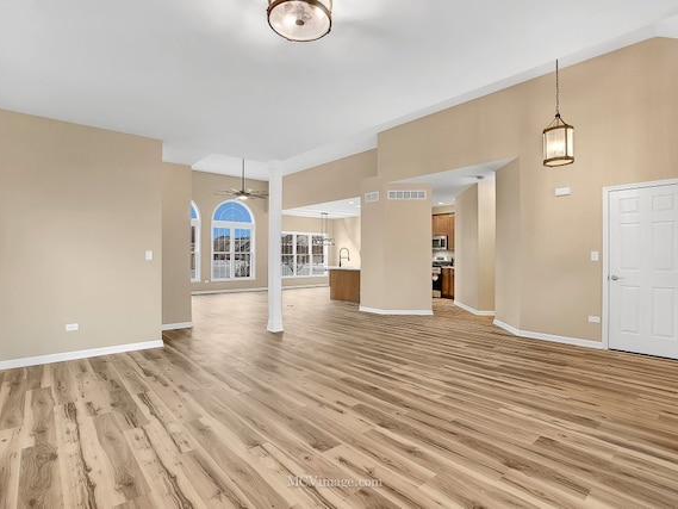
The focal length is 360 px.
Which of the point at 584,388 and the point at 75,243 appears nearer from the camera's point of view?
the point at 584,388

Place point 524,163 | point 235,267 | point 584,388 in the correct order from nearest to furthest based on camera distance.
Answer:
point 584,388 → point 524,163 → point 235,267

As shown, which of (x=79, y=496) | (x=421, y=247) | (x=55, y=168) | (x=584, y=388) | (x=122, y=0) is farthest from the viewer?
(x=421, y=247)

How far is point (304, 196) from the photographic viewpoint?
10.8m

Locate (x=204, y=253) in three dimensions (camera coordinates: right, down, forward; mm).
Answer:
(-4231, -35, 11224)

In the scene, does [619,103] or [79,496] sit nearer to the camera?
[79,496]

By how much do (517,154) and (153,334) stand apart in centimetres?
587

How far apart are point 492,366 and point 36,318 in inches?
204

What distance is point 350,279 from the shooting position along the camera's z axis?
9.36 meters

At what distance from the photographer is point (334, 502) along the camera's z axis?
179 cm

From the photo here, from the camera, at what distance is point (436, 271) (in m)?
10.2

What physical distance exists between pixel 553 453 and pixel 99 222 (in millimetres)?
5132

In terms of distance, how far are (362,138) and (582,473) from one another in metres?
6.72

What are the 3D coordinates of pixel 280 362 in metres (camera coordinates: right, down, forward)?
(-0.67, 1.24, 4.09)

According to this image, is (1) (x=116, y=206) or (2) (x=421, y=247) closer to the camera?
(1) (x=116, y=206)

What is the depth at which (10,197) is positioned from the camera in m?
3.92

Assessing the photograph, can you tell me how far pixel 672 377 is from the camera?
12.0ft

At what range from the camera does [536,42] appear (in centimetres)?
277

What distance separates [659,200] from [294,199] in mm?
8742

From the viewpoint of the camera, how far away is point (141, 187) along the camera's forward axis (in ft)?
15.7

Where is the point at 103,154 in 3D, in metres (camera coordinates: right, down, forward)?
(-2.98, -1.26, 4.50)

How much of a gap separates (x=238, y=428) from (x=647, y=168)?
5.32 m

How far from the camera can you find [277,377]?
362cm
